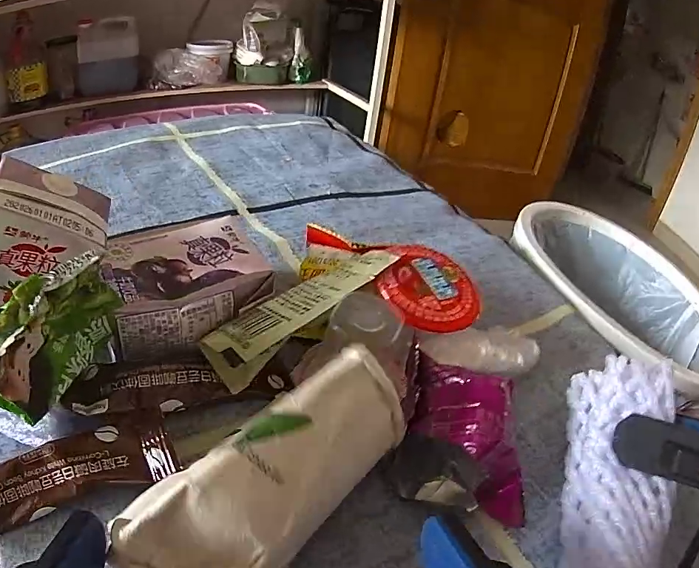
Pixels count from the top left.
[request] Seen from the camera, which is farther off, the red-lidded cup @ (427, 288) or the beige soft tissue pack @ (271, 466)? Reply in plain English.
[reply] Comparing the beige soft tissue pack @ (271, 466) and the red-lidded cup @ (427, 288), the more distant object is the red-lidded cup.
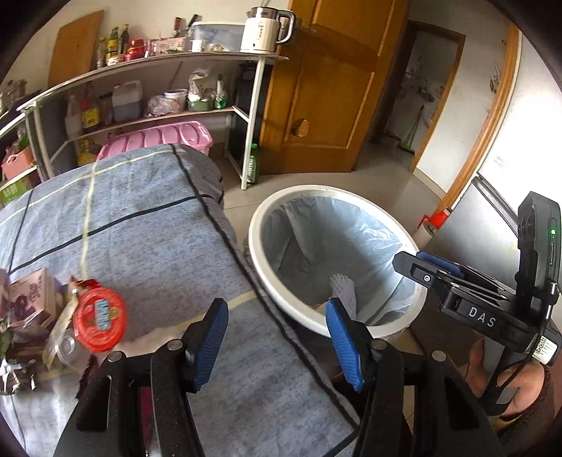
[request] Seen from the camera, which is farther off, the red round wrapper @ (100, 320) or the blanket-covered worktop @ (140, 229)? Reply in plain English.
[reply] Comparing the blanket-covered worktop @ (140, 229) and the red round wrapper @ (100, 320), the more distant object is the blanket-covered worktop.
